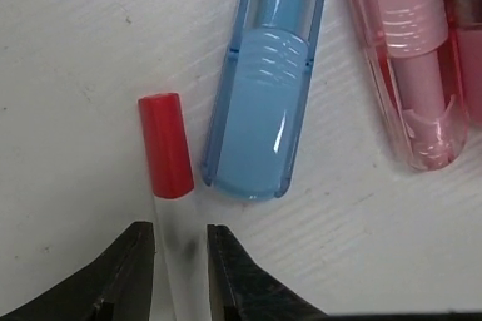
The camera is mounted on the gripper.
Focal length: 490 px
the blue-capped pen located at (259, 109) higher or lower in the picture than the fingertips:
higher
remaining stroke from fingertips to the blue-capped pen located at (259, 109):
0.020 metres
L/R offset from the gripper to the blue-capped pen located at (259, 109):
0.023 metres to the right
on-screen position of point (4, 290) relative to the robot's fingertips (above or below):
below
